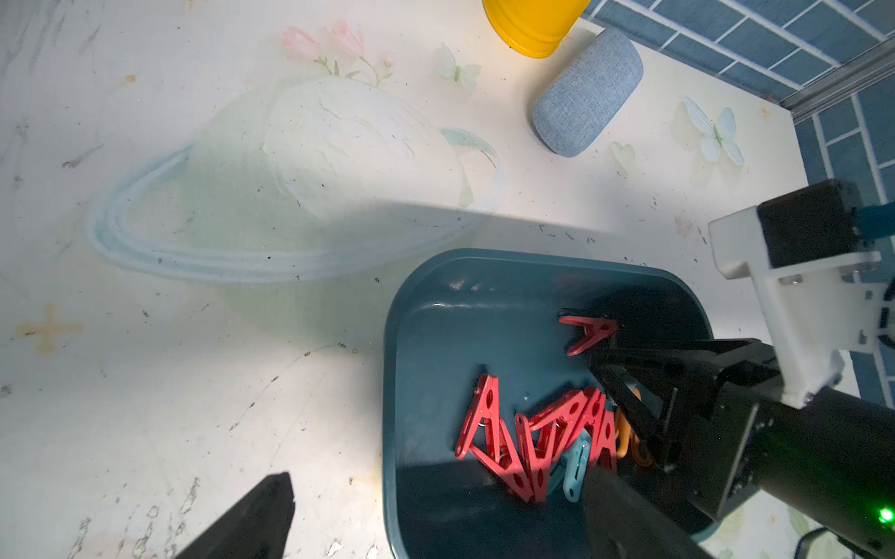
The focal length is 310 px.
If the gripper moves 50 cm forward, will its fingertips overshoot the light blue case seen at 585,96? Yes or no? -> Yes.
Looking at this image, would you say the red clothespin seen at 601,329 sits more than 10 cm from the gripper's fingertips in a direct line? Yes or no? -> Yes.
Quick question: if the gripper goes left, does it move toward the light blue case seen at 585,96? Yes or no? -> No.
